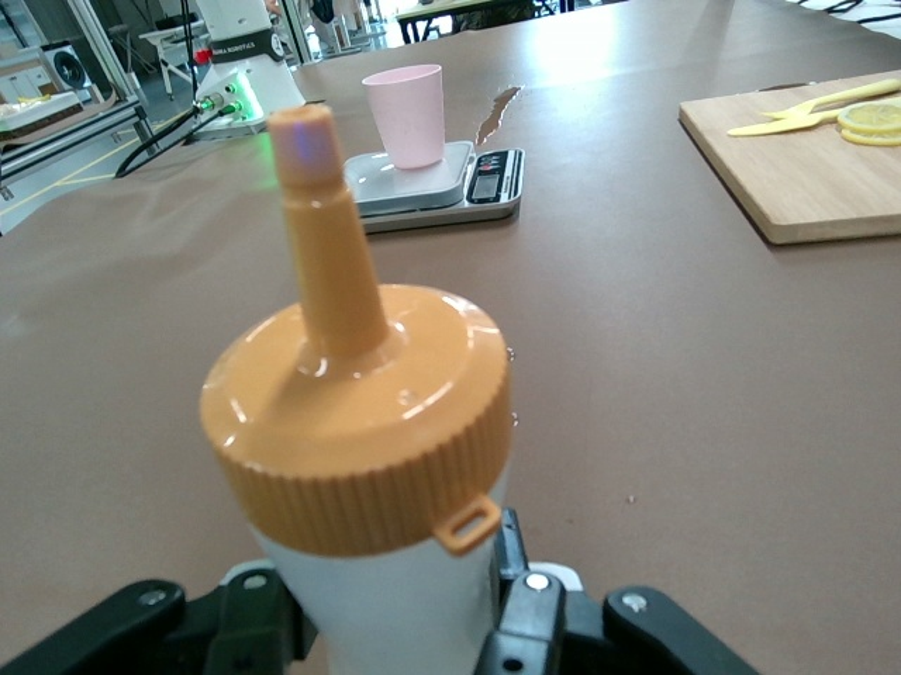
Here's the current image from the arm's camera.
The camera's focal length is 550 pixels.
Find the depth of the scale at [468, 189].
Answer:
It's 20.4 inches away.
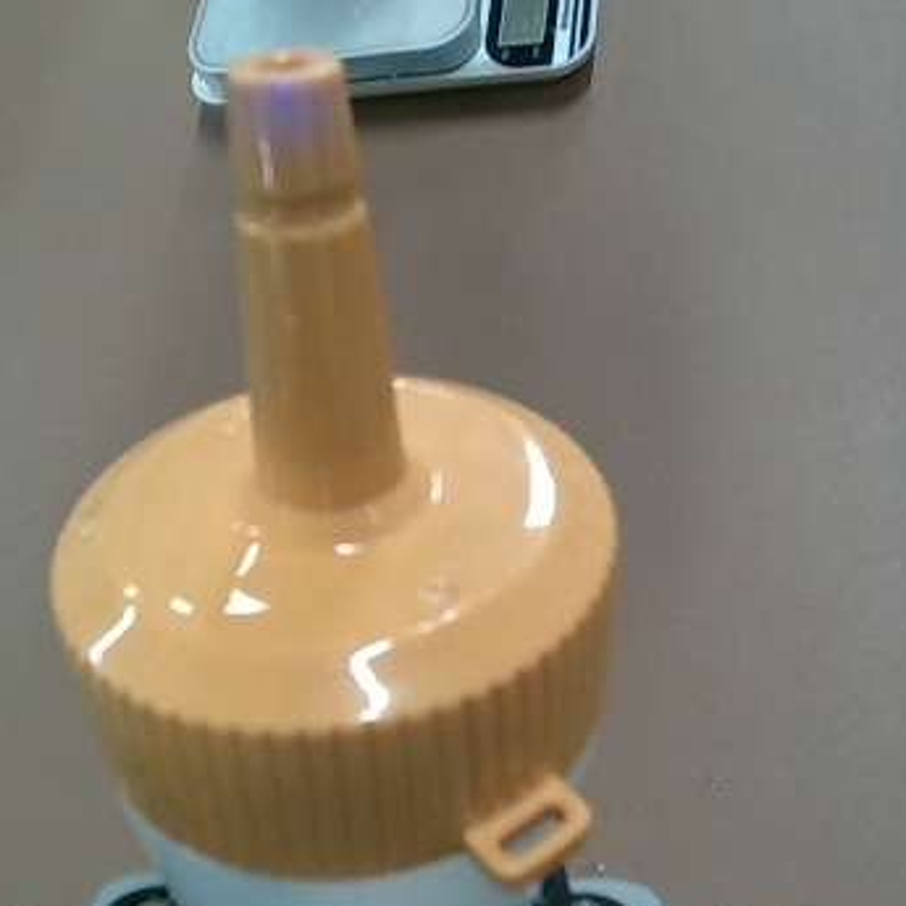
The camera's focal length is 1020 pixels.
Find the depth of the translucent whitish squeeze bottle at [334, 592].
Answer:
It's 3.1 inches away.
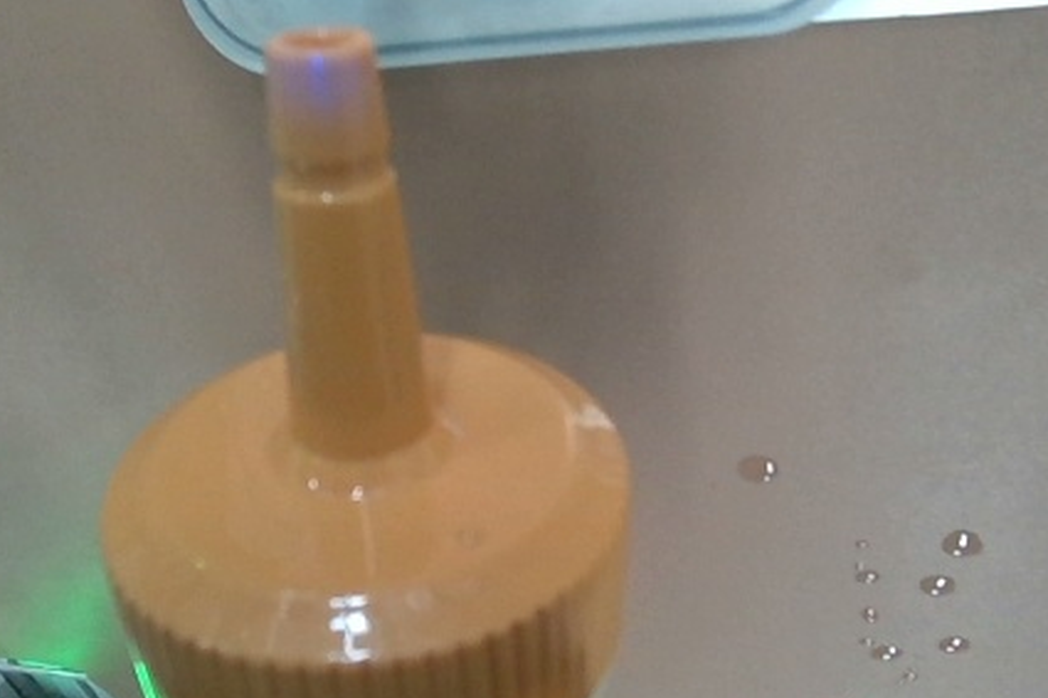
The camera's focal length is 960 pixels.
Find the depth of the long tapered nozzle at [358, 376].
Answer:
It's 3.1 inches away.
